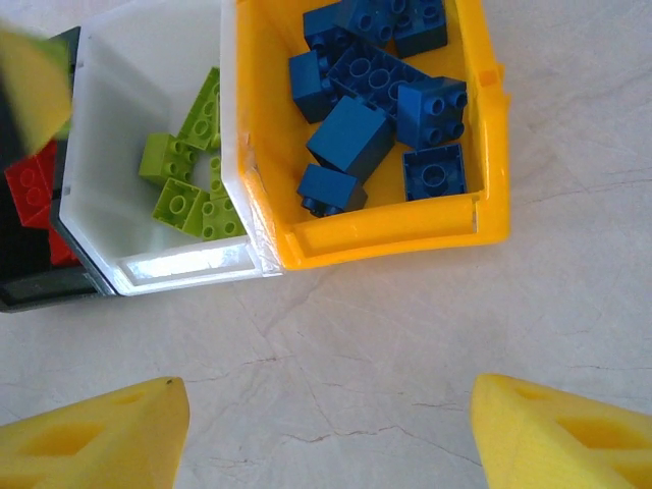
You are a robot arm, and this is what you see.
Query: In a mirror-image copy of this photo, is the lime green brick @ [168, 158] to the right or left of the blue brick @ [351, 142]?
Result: right
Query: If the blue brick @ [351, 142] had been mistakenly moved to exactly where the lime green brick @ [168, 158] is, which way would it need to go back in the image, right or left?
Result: right
